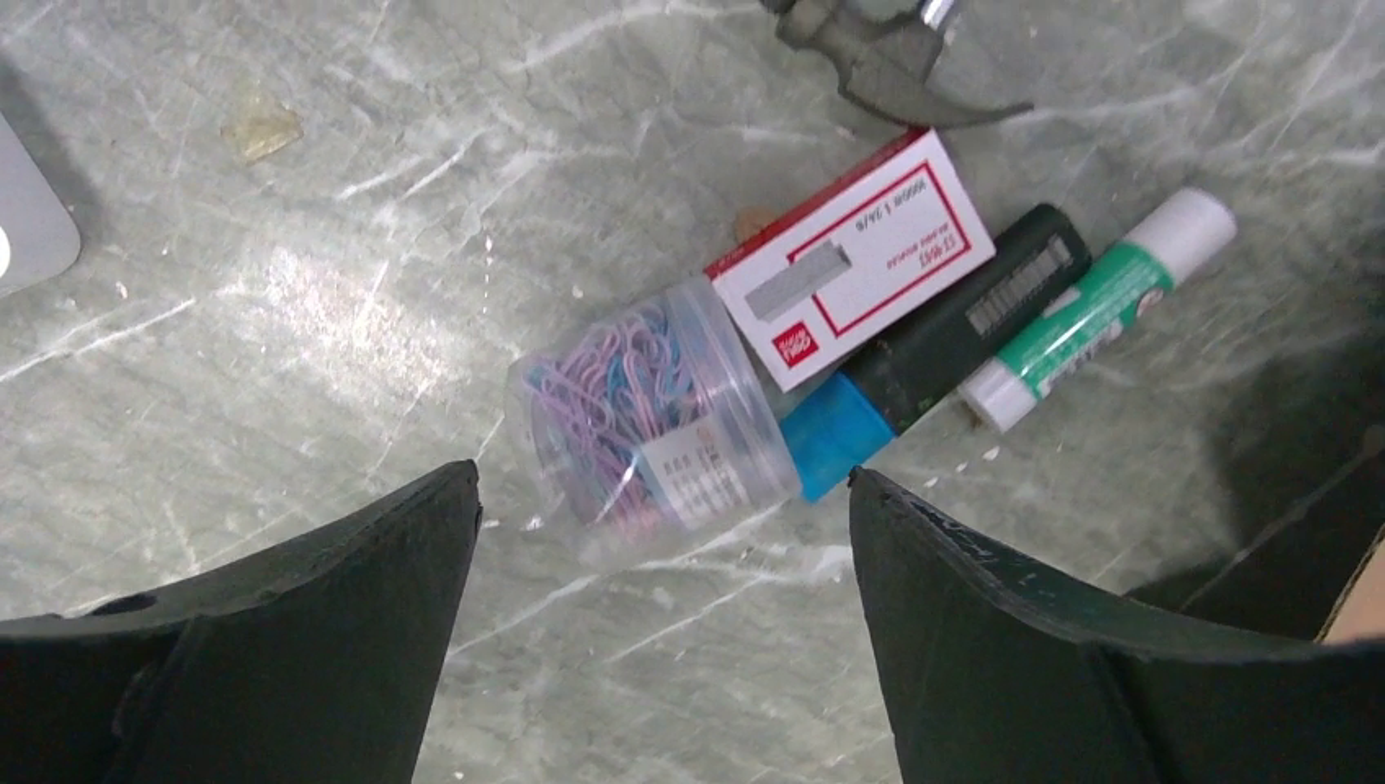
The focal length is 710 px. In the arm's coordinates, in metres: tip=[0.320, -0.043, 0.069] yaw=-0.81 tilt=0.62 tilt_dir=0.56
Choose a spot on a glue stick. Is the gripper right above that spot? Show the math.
Glue stick: at (1175, 240)
Where the gripper would land: (658, 464)
Error right in the image ≈ 0.143 m
Error up in the image ≈ 0.047 m
Image right, in the arm's axes = (cos(yaw), sin(yaw)) = (cos(-0.81), sin(-0.81)) = (0.689, -0.724)
Image up, in the arm's axes = (-sin(yaw), cos(yaw)) = (0.724, 0.689)
Move = error right · image right + error up · image up = 0.143 · (0.689, -0.724) + 0.047 · (0.724, 0.689) = (0.133, -0.071) m
Goal = tip + move = (0.320, -0.043) + (0.133, -0.071) = (0.453, -0.114) m
Distance to move = √(0.133² + (-0.071)²) = 0.151 m
Lined up (within 0.02 m)? 0.151 ≥ 0.02, so no
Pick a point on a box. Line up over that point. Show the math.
Box: at (882, 240)
Where the gripper would land: (658, 464)
Error right in the image ≈ 0.062 m
Error up in the image ≈ 0.046 m
Image right, in the arm's axes = (cos(yaw), sin(yaw)) = (cos(-0.81), sin(-0.81)) = (0.689, -0.724)
Image up, in the arm's axes = (-sin(yaw), cos(yaw)) = (0.724, 0.689)
Move = error right · image right + error up · image up = 0.062 · (0.689, -0.724) + 0.046 · (0.724, 0.689) = (0.076, -0.013) m
Goal = tip + move = (0.320, -0.043) + (0.076, -0.013) = (0.396, -0.056) m
Distance to move = √(0.076² + (-0.013)²) = 0.077 m
Lined up before moving (within 0.02 m)? 0.077 ≥ 0.02, so no
